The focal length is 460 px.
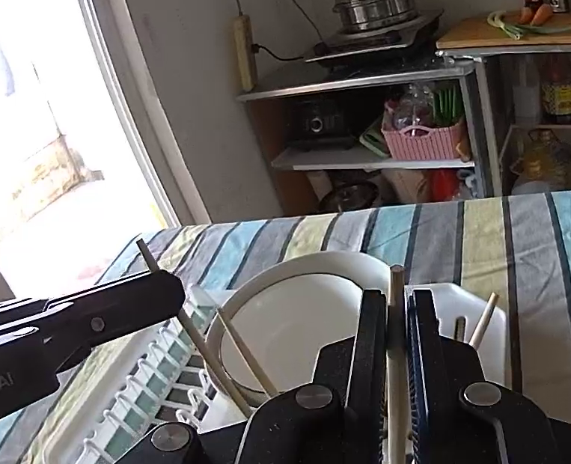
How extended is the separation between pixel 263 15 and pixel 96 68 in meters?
0.587

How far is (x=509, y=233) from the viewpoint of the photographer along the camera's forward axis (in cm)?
43.2

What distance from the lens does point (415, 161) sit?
1.228 m

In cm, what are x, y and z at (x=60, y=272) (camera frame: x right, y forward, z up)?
(-134.2, 249.4, -25.9)

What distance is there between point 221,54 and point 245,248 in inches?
36.93

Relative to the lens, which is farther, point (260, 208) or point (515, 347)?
point (260, 208)

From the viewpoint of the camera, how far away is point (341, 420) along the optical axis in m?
0.079

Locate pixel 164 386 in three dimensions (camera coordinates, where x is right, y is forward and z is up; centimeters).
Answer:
(-12.2, 41.9, -14.8)

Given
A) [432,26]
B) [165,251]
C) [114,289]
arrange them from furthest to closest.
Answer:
[432,26] > [165,251] > [114,289]

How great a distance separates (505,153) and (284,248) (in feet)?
3.079

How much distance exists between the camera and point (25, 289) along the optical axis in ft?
8.189

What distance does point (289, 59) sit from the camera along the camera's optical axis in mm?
1552

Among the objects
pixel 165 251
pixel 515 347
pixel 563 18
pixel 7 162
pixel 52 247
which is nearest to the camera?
pixel 515 347

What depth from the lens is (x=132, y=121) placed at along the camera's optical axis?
48.92 inches

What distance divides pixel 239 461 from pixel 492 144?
118.9 cm

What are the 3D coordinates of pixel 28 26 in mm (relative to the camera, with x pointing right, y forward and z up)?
(-1753, 2441, 1229)

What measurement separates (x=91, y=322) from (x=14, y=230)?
3.862 m

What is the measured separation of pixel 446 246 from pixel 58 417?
0.464m

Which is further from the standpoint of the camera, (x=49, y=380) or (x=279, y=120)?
(x=279, y=120)

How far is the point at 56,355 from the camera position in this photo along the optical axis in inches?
4.60

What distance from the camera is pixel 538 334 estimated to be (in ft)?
1.060

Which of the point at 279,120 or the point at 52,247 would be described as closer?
the point at 279,120

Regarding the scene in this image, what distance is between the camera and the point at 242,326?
0.359m
